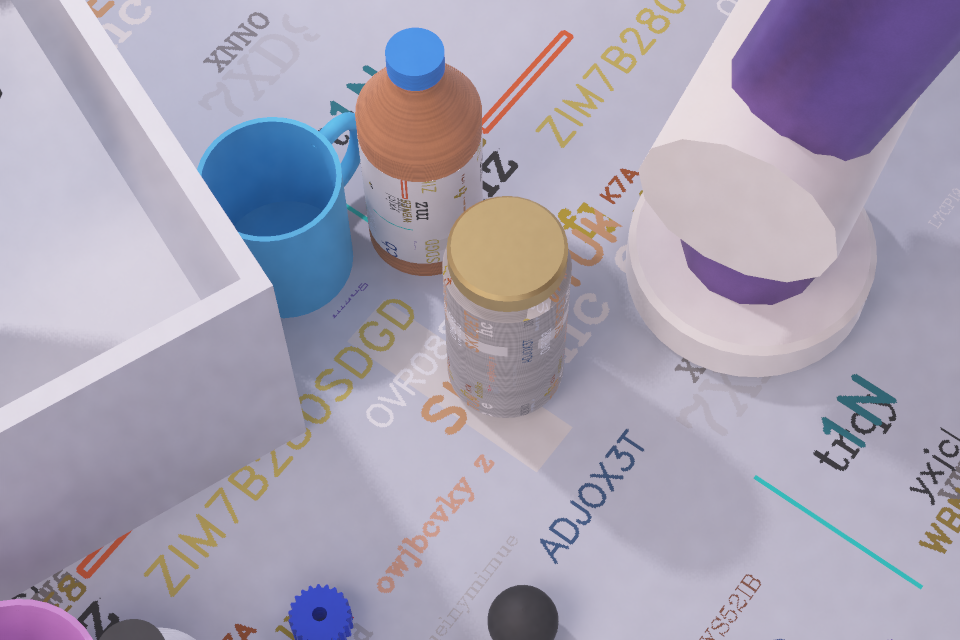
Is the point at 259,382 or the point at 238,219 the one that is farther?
the point at 238,219

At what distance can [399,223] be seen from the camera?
97.0 centimetres

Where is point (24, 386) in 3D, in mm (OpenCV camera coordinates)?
(-256, 37, 984)

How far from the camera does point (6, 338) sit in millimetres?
998

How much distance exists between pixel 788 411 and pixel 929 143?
204 mm

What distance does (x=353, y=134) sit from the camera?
100.1 centimetres

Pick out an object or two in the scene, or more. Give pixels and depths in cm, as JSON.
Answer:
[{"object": "bottle", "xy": [418, 151], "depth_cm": 90.8}, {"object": "mug", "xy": [285, 196], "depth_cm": 103.3}]

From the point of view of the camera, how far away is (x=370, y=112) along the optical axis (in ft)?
2.992

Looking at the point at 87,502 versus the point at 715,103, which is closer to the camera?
the point at 715,103

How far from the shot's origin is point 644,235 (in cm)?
99.0

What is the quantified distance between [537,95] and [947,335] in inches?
11.23

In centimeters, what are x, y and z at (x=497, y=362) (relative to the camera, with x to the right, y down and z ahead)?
(0.9, 2.2, 90.9)

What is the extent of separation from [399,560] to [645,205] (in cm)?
24.6

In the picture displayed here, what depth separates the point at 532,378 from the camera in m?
0.932

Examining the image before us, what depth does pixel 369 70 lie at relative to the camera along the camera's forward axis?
3.563 ft

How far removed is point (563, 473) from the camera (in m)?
0.961

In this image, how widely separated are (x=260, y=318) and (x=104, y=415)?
8.7cm

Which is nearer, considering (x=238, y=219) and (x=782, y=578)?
(x=782, y=578)
